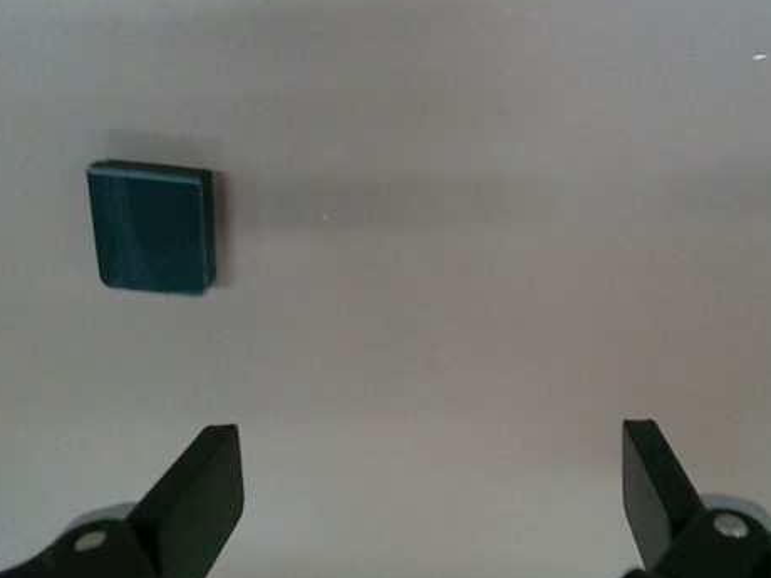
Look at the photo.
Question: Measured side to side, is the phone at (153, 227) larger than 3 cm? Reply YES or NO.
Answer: YES

